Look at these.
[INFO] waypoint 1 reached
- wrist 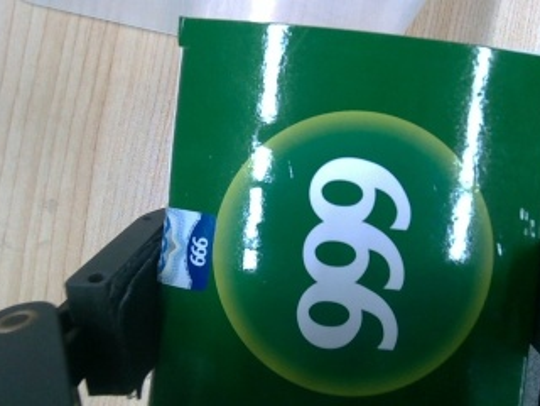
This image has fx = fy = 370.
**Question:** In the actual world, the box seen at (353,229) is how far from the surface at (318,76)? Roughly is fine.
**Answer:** 30 millimeters

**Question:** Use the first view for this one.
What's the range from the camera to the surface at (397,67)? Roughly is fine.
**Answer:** 68 millimeters

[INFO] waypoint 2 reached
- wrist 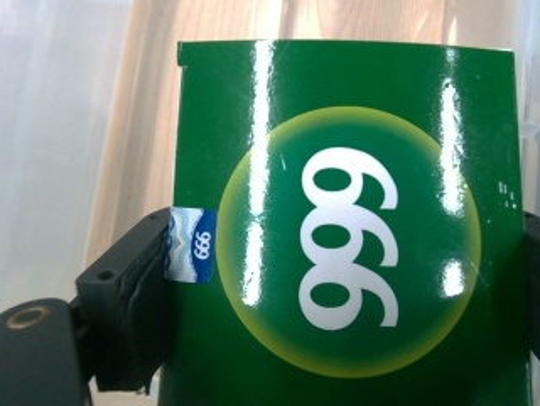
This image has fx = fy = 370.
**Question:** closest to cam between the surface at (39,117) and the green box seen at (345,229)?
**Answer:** The green box seen at (345,229)

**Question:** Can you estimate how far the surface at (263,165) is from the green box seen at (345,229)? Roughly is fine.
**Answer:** 21 millimeters

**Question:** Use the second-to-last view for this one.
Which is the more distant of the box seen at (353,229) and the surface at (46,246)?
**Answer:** The surface at (46,246)

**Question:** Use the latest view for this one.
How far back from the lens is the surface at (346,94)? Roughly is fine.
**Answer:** 74 millimeters

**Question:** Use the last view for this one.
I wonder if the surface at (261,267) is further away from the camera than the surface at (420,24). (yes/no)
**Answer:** No

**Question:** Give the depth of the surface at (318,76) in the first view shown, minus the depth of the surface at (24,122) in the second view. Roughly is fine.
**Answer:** -165 millimeters

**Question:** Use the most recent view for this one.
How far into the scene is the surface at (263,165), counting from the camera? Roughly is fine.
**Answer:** 75 millimeters

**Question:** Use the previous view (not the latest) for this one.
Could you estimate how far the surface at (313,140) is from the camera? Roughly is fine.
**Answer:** 70 millimeters

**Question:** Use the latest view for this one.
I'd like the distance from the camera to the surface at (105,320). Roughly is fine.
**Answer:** 67 millimeters

